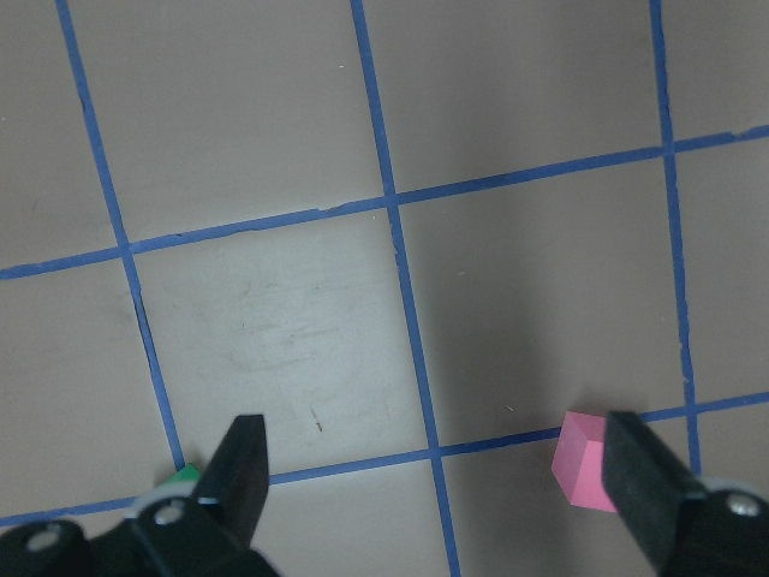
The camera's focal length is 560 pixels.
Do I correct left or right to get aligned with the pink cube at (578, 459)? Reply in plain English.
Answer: That's right.
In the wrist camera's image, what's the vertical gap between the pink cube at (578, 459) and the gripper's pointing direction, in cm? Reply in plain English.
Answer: You need 16.4 cm down.
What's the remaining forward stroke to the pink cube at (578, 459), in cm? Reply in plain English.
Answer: I'd say 27.9 cm.
